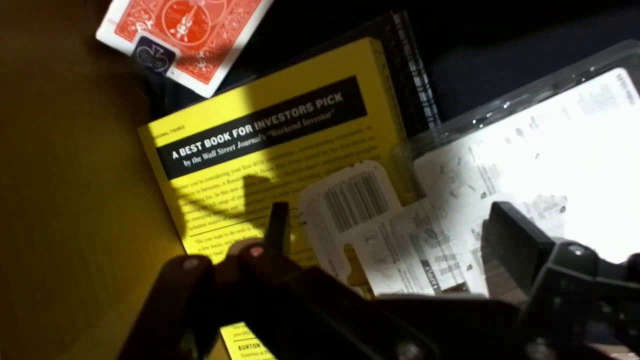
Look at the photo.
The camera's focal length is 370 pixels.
Suppose the yellow book and the barcode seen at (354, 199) swapped spots. In the image, which side of the yellow book would the barcode then be on: right or left?
Left
After releasing the barcode, which way in the camera image should the wrist move to get to the yellow book, right or left?
Left
